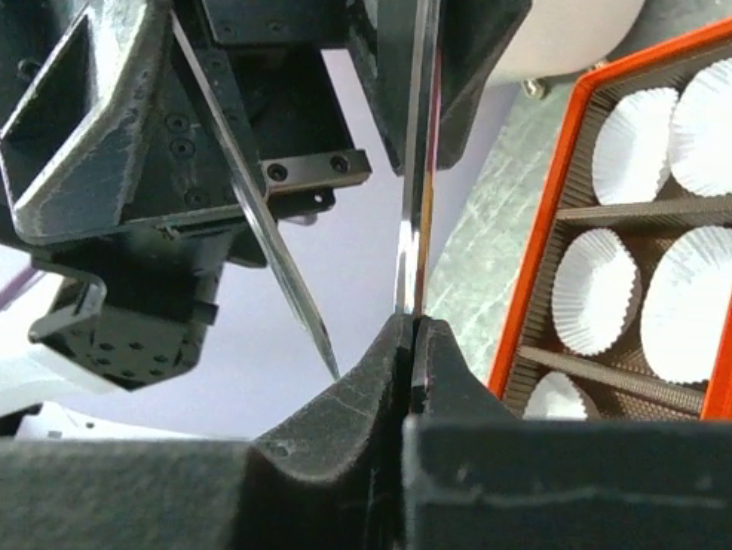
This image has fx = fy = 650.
Please tell me the depth of point column 336, row 301 as seen from the camera.
79.8 centimeters.
Please tell me the depth of point column 322, row 18 as seen from the camera.
20.6 centimeters.
Please tell me the depth of point column 624, row 40 as seen from the camera.
52.6 centimeters.
